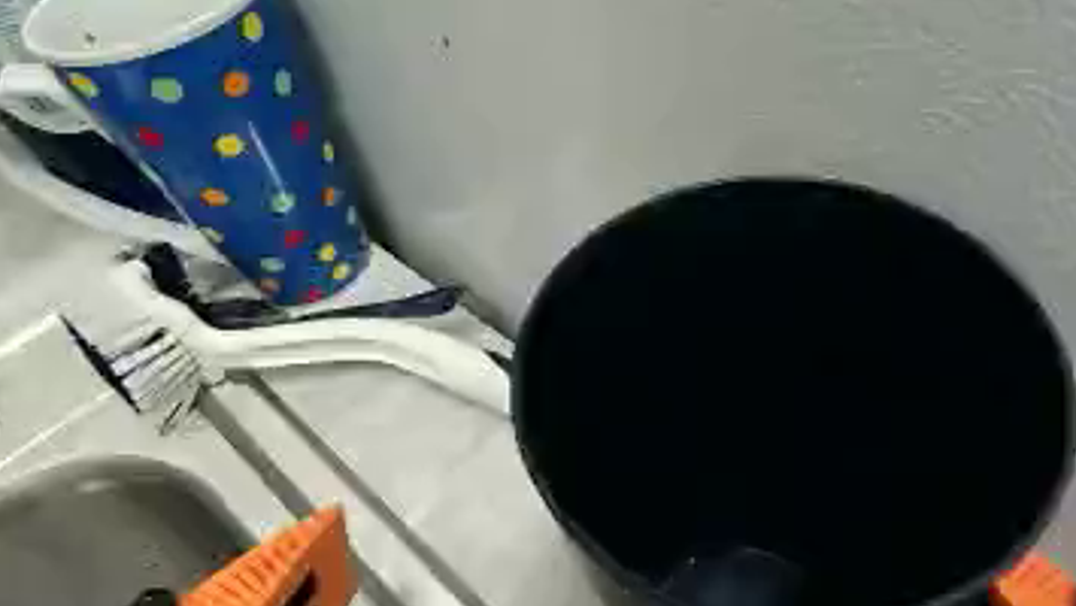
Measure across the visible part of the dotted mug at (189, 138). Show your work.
Physical size ≈ 12.8 cm
Opposite edges: (45, 202), (317, 83)
Size in the image = √((317 - 45)² + (202 - 83)²) = 297 px
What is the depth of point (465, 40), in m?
0.225
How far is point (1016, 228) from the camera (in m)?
0.132
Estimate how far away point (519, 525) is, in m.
0.284
